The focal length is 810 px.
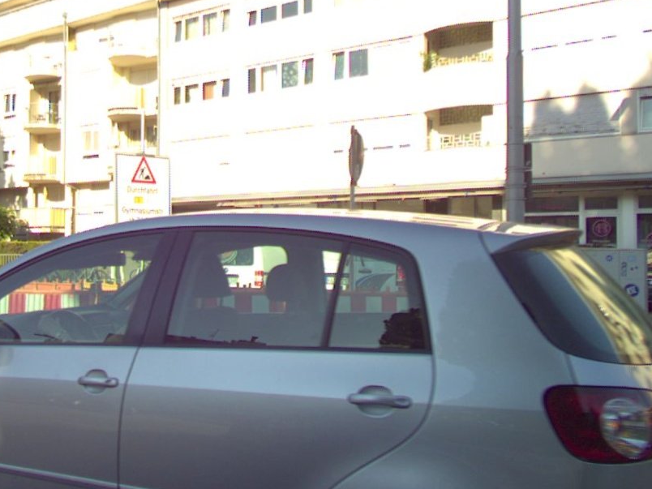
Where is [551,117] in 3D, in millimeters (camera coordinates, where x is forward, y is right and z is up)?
(27707, 6877, 3914)

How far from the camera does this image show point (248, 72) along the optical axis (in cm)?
3423

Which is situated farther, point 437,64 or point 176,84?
point 176,84

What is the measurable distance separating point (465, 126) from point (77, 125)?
742 inches

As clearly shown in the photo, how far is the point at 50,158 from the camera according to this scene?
4102 centimetres

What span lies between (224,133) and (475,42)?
10384 mm

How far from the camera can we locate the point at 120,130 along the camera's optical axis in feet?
124

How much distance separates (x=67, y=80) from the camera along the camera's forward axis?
38869 millimetres

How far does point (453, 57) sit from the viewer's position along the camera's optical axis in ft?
101

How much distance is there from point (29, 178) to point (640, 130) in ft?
87.6

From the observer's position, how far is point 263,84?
110ft

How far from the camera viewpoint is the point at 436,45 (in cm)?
3085

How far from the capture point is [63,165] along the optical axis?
38786 mm

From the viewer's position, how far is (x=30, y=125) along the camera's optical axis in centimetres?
4056

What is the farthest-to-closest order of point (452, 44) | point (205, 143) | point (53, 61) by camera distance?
point (53, 61) > point (205, 143) > point (452, 44)

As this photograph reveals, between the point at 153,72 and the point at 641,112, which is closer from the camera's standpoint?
the point at 641,112

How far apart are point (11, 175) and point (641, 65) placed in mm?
29701

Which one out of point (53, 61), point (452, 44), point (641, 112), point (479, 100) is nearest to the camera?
point (641, 112)

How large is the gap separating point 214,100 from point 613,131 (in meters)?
15.7

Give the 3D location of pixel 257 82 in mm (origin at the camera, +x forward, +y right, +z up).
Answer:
(33395, -2846, 6507)

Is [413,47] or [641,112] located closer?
[641,112]

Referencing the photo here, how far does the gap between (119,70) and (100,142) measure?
3535 mm

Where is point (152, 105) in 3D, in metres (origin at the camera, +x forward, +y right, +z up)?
(35.91, -7.81, 6.17)
